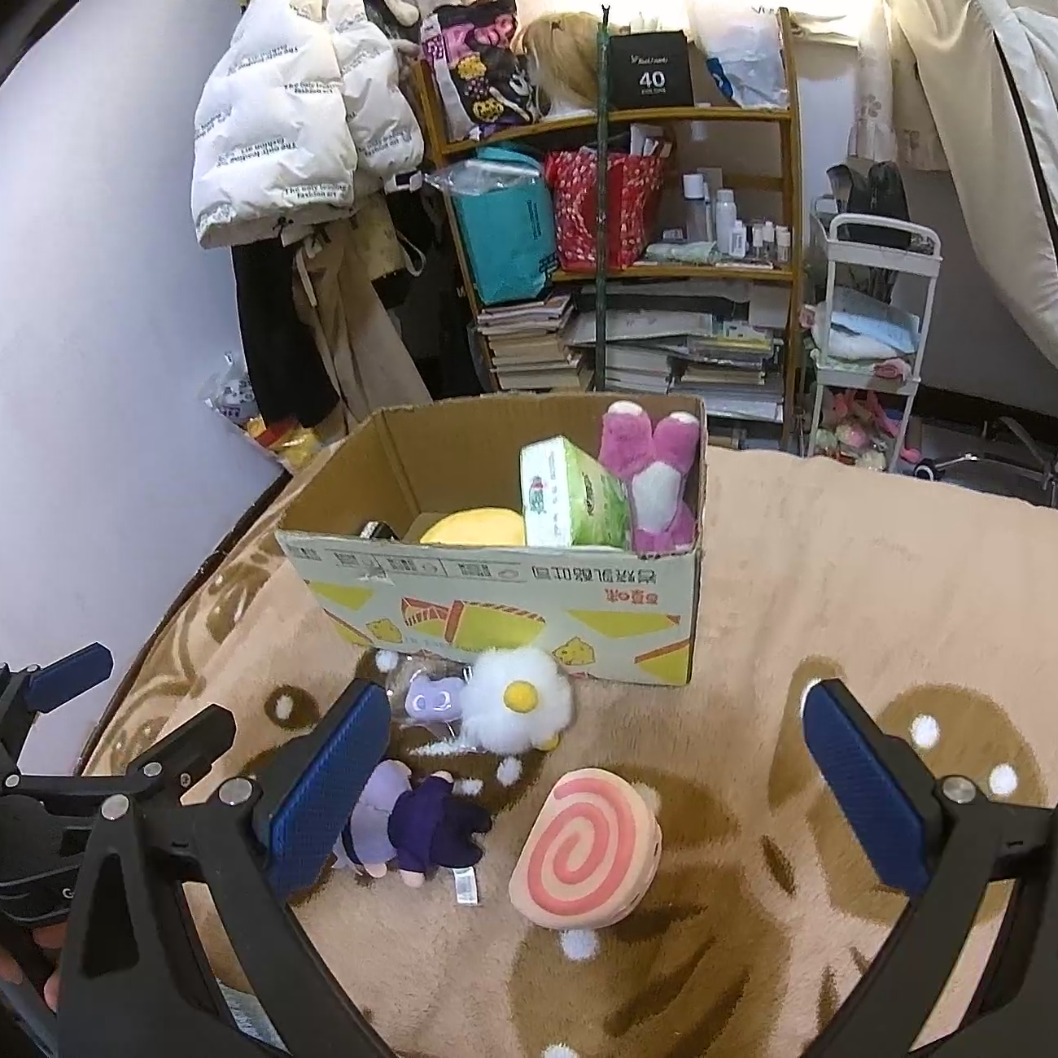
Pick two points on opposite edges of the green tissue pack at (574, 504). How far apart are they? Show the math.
Physical span: about 4.9 cm
Opposite edges: (571, 442), (577, 546)
Span in the image = sqrt((577 - 571)^2 + (546 - 442)^2) = 104 px
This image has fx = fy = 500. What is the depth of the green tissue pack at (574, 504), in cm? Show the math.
Distance from the camera = focal length * physical span / span in the image = 500 * 4.9 / 104 = 23.6 cm
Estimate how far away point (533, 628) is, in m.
0.264
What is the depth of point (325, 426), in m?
1.036
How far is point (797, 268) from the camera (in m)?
0.790
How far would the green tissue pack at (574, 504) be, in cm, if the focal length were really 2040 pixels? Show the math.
Distance from the camera = focal length * physical span / span in the image = 2040 * 4.9 / 104 = 96.1 cm
